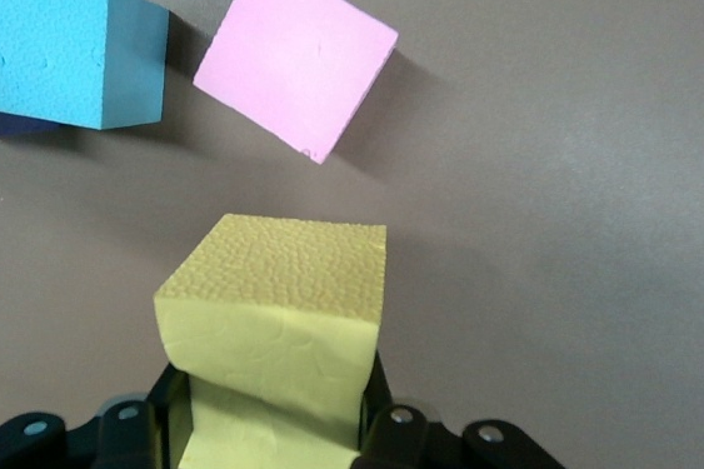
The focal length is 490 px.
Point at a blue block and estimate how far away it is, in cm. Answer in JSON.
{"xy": [71, 49], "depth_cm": 20.1}
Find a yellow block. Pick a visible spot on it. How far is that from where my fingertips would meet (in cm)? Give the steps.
Where the fingertips would meet: at (277, 387), depth ≈ 16.4 cm
Yellow block: at (269, 314), depth ≈ 12.3 cm
Ahead = object depth - fingertip depth = 12.3 - 16.4 = -4.1 cm
Right of the fingertips ≈ 0.1 cm
Down from the fingertips ≈ -3.4 cm
Straight-line distance = √(ahead² + right² + down²) = √((-4.1)² + 0.1² + (-3.4)²) = 5.3 cm
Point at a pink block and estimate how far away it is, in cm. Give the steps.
Pixel: (294, 60)
Edge pixels: (226, 15), (362, 100)
Span in the image = √((362 - 226)² + (100 - 15)²) = 160 px
Real span ≈ 6.4 cm
Depth = focal length × real span / span in the image = 490 × 6.4 / 160 = 19.6 cm
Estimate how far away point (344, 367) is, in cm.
12.5
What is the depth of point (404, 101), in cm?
24.9
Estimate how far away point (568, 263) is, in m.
0.257
